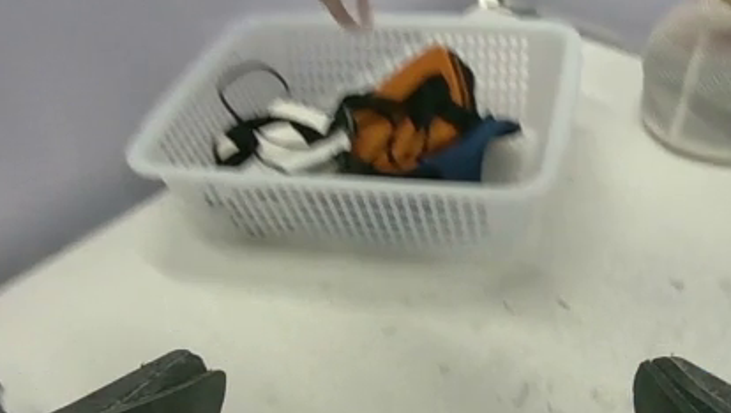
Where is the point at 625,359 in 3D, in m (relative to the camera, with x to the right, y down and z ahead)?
(0.188, 0.110, 0.531)

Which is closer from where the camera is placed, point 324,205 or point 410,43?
point 324,205

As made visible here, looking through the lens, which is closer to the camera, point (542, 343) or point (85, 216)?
point (542, 343)

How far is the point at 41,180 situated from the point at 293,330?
0.294 metres

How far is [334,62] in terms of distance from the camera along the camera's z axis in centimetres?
79.4

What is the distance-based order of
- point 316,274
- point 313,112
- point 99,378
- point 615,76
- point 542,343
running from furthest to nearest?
point 615,76 > point 313,112 > point 316,274 > point 99,378 > point 542,343

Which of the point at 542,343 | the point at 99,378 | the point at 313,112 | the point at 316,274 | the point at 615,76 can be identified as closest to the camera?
the point at 542,343

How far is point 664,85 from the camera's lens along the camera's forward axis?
0.696m

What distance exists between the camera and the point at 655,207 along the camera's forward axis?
0.651 metres

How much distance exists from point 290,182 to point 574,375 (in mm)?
252

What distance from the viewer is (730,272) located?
22.80 inches

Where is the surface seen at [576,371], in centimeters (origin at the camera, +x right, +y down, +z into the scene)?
(15.2, 11.8, 53.1)

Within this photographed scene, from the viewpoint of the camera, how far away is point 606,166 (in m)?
0.704

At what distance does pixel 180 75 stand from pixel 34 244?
0.697ft

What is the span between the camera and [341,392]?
550mm

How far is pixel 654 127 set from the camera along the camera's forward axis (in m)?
0.719

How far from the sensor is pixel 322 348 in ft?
1.922

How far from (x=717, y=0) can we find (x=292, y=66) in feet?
1.334

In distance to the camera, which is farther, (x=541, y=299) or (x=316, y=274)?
(x=316, y=274)

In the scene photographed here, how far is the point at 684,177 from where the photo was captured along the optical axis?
67.6 cm

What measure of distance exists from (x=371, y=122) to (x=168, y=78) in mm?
208

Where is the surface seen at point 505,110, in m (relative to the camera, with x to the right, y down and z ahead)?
(0.139, -0.093, 0.753)

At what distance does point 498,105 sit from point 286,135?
0.692ft
